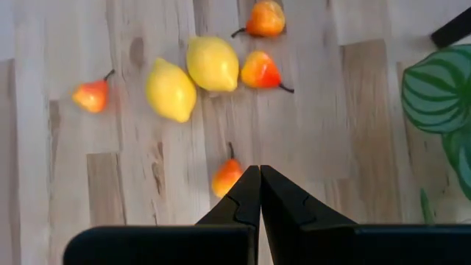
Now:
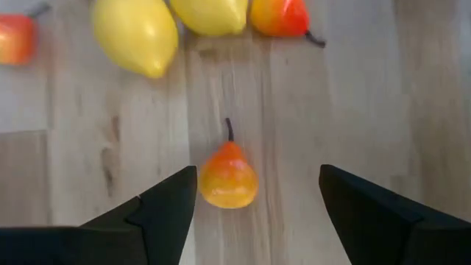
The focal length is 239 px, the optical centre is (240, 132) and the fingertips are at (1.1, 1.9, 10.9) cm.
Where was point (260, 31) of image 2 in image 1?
[249, 86]
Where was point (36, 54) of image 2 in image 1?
[108, 102]
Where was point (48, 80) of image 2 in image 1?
[117, 118]
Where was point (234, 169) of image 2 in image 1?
[233, 178]
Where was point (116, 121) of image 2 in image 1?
[160, 145]
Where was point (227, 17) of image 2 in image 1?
[224, 82]
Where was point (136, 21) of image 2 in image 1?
[171, 90]
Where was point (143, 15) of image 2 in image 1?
[175, 86]
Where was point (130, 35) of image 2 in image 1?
[167, 98]
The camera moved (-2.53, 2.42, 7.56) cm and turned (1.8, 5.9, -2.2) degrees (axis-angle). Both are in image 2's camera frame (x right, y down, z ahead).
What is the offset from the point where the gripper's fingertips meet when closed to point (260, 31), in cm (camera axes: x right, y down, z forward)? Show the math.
Match in image 1: (249, 86)
Lens distortion: small
With the camera's turn undone = (249, 86) rotated by (-1.8, -5.9, 2.2) degrees = (226, 94)
Shift in y = 94 − 31 = 63 px
Pixels from centre = 94 − 132 = -38 px
Depth = (focal length × move down − pixels from centre × move ahead) ÷ shift = (239 × 2.42 − (-38) × 7.56) ÷ 63 = (578.38 − (-287.28)) ÷ 63 = 865.66 ÷ 63 = 13.7 cm
Right of the camera = (x − centre x) × depth ÷ focal length = (260 − 240) × 13.7 ÷ 239 = 1.1 cm
Down from the camera = (y − centre y) × depth ÷ focal length = (31 − 132) × 13.7 ÷ 239 = -5.8 cm
Offset = (right, down, depth) − fingertips = (1.1, -5.8, 13.7) − (1.1, 1.9, 10.9) = (0.0, -7.7, 2.8) cm
Between the fingers? no
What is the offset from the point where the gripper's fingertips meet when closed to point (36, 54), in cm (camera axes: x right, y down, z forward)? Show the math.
Match in image 1: (108, 102)
Lens distortion: small
With the camera's turn undone = (108, 102) rotated by (-1.8, -5.9, 2.2) degrees = (76, 102)
Shift in y = 102 − 54 = 48 px
Pixels from centre = 102 − 132 = -30 px
Depth = (focal length × move down − pixels from centre × move ahead) ÷ shift = (239 × 2.42 − (-30) × 7.56) ÷ 48 = (578.38 − (-226.8)) ÷ 48 = 805.18 ÷ 48 = 16.8 cm
Right of the camera ≈ -14.6 cm
Down from the camera ≈ -5.6 cm
Offset = (right, down, depth) − fingertips = (-14.6, -5.6, 16.8) − (1.1, 1.9, 10.9) = (-15.7, -7.5, 5.9) cm
Between the fingers? no
